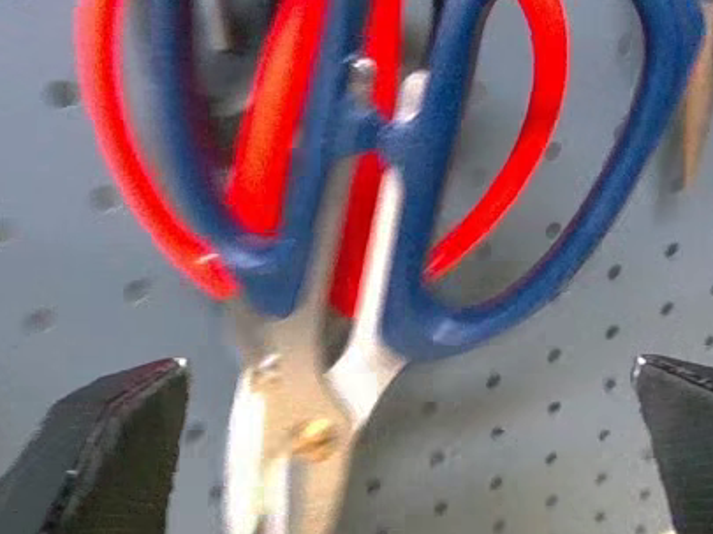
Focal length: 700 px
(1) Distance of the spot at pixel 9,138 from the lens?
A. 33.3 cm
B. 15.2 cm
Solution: B
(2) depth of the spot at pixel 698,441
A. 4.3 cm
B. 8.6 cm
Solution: B
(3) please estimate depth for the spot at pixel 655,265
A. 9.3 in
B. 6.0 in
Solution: A
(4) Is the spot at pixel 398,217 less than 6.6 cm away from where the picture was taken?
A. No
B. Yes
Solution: A
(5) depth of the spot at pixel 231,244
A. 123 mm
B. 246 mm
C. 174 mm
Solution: A
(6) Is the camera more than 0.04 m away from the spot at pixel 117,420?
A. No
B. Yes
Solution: B
